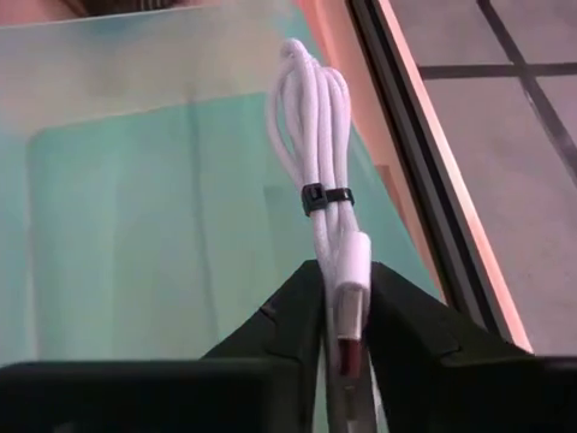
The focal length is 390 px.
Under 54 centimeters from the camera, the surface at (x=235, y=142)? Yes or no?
yes
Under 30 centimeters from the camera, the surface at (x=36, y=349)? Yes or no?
yes
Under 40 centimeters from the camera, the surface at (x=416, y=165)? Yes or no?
yes
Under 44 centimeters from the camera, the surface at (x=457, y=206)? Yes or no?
yes
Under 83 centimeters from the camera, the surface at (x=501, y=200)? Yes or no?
no
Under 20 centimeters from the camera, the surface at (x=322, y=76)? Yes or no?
yes
